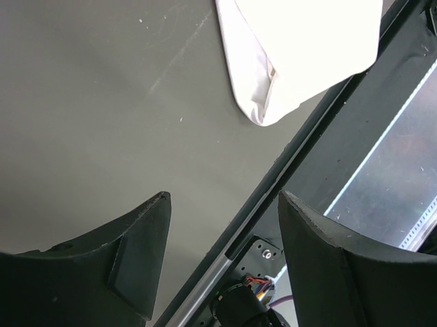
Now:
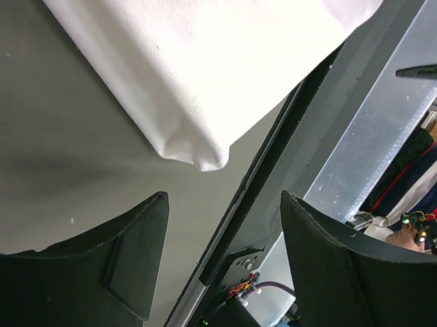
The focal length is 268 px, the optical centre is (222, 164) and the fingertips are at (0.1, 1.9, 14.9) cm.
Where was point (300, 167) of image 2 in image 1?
[330, 163]
